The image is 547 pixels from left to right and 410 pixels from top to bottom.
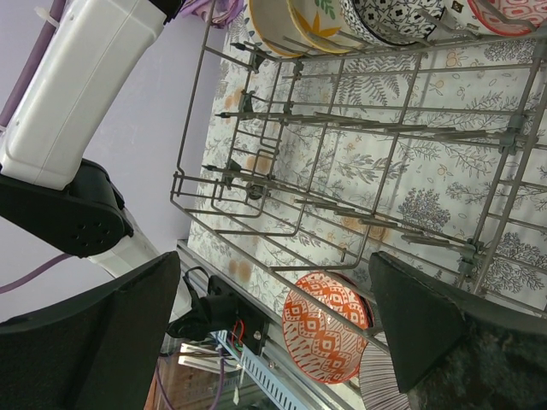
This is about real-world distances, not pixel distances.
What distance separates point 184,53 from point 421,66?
1.888 ft

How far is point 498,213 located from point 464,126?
9.5 cm

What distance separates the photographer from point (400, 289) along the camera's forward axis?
10.8cm

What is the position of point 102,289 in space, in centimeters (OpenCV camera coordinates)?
(-4.9, 2.3, 9.4)

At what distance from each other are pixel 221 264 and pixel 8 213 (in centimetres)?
43.8

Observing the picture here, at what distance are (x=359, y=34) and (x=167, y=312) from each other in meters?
0.315

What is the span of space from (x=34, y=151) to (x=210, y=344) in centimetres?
83.4

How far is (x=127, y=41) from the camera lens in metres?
0.257

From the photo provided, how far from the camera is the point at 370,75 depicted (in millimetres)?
428

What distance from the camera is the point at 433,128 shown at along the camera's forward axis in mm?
362

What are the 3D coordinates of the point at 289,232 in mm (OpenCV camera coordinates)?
(20, 38, 536)

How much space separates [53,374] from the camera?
0.206 feet

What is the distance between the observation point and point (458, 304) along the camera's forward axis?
8.0 centimetres

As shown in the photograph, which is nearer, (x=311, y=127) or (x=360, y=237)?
(x=360, y=237)

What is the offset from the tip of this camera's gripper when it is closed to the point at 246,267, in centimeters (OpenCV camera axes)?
(-5.5, 9.1, 47.2)

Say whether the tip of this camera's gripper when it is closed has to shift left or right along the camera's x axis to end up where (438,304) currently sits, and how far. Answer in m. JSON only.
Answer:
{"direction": "right", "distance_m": 0.041}

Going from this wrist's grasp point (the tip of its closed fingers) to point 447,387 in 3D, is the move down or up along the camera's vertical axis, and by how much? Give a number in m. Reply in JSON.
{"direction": "down", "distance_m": 0.024}

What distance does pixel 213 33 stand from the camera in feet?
2.570

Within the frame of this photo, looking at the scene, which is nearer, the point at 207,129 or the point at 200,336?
the point at 200,336

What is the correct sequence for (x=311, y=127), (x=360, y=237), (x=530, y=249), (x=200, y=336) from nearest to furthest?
(x=530, y=249)
(x=360, y=237)
(x=311, y=127)
(x=200, y=336)

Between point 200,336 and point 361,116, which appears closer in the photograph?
point 361,116

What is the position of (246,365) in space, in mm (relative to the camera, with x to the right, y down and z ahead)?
(-53, 278, 593)

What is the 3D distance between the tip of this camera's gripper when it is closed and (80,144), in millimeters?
233

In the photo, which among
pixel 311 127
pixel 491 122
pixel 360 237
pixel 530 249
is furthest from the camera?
pixel 311 127

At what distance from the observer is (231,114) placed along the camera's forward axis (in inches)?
20.99

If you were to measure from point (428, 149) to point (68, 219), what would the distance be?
37.4 centimetres

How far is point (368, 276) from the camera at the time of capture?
16.31 inches
